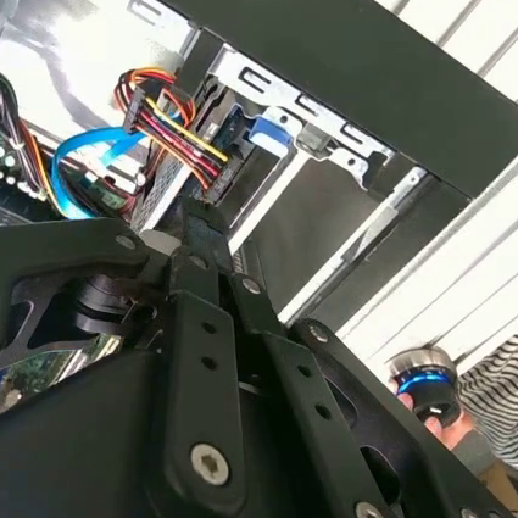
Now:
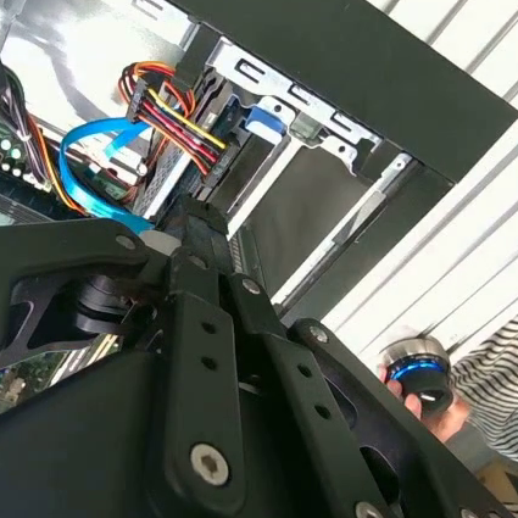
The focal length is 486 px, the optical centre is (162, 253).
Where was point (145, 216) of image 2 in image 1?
[144, 229]
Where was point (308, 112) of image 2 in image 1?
[316, 123]
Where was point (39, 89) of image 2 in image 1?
[34, 96]
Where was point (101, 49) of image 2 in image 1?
[98, 53]
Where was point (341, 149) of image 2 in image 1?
[351, 162]
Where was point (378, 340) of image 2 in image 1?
[384, 350]
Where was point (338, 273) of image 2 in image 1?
[346, 292]
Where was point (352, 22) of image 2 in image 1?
[366, 28]
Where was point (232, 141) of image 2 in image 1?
[234, 154]
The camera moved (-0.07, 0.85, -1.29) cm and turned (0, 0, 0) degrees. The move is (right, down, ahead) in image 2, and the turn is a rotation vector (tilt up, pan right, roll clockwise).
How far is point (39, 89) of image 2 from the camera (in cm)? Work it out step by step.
Match in image 1: (34, 96)
Lens distortion: small
Corrected for the turn = (34, 96) rotated by (0, 0, 0) degrees = (34, 96)
Disparity in y = 96 - 89 = 7 px, too small to triangulate
Depth ≈ 36.8 cm
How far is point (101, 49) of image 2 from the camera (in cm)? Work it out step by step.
Match in image 1: (98, 53)
Lens distortion: small
Corrected for the turn = (98, 53) rotated by (0, 0, 0) degrees = (98, 53)
Disparity in y = 53 - 49 = 4 px, too small to triangulate
Depth ≈ 35.0 cm
